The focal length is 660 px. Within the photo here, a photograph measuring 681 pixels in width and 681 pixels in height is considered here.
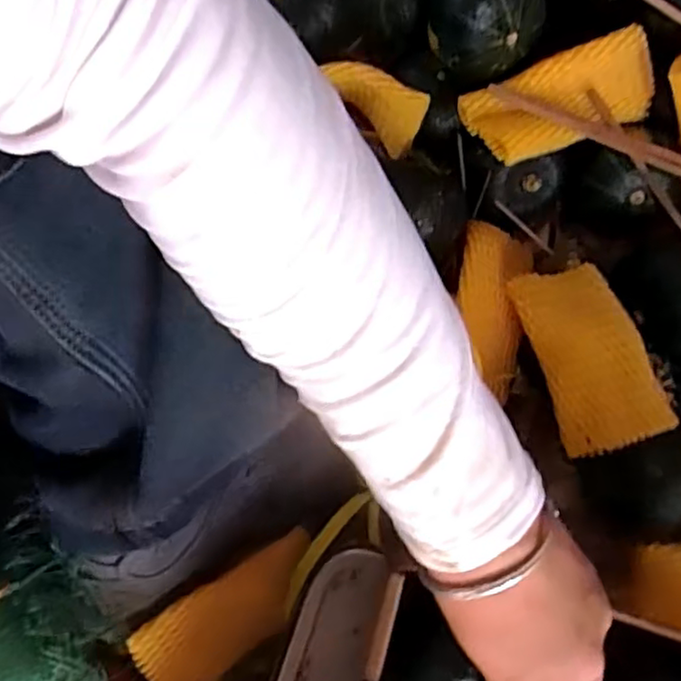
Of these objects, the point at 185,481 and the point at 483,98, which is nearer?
the point at 185,481

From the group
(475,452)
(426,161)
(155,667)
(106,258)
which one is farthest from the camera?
(426,161)

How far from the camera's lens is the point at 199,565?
1.493 feet

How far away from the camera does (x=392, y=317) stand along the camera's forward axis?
0.700ft

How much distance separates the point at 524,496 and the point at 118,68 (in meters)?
0.205

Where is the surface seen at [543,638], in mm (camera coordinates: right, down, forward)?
(83, 121, 267)

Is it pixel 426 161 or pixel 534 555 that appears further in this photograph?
pixel 426 161

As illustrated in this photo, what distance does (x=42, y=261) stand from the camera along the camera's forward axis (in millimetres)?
276

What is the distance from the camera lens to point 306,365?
0.729 ft

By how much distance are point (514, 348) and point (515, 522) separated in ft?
0.857

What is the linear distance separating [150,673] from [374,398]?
33.9 cm

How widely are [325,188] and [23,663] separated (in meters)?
0.334

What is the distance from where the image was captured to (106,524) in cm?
37.4

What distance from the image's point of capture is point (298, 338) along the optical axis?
214 millimetres

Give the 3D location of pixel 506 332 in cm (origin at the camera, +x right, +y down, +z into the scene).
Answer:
(12.6, -0.6, 49.6)

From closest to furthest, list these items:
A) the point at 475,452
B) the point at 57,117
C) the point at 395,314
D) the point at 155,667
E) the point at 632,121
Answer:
1. the point at 57,117
2. the point at 395,314
3. the point at 475,452
4. the point at 155,667
5. the point at 632,121

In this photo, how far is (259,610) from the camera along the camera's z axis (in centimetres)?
47.4

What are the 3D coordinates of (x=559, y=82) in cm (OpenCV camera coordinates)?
(16.3, -19.2, 48.9)

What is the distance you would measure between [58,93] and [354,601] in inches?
13.85

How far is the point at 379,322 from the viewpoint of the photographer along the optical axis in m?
0.212

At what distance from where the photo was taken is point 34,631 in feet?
1.228

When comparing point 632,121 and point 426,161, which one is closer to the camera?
point 632,121

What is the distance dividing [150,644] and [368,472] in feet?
0.951
